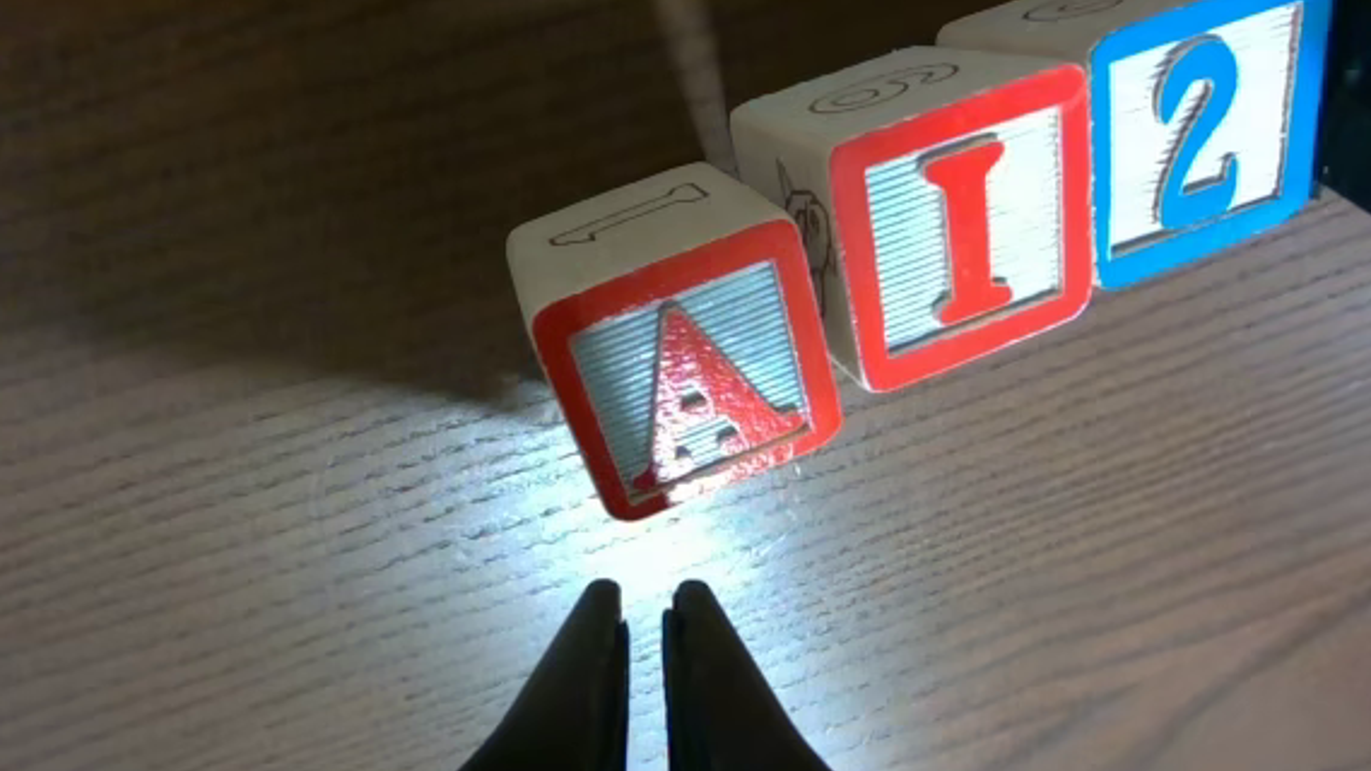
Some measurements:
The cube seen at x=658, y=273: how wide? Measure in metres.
0.029 metres
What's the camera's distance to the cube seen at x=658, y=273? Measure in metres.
0.078 metres
